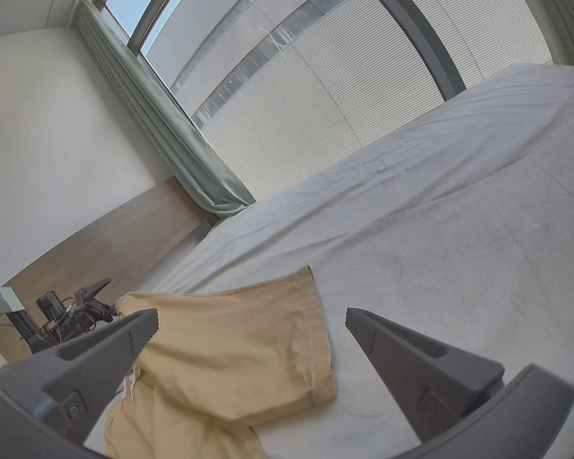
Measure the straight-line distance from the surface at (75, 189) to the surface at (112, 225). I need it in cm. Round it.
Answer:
Around 33 cm, point to point.
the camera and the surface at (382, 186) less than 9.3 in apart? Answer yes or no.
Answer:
no
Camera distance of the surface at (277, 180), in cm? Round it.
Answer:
Roughly 129 cm.
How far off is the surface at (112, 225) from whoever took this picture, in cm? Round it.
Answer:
The depth is 84 cm.
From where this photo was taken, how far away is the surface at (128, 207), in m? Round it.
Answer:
It's roughly 0.94 m from the lens.
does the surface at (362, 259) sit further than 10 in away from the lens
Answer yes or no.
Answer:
yes
